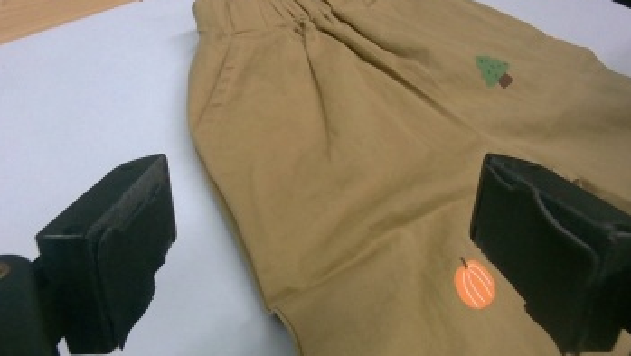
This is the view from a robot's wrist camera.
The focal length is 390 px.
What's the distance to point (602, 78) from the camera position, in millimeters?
I'd say 334 mm.
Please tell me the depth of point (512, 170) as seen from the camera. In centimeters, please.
Around 8.9 cm.
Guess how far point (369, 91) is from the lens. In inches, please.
Looks like 11.0 in.
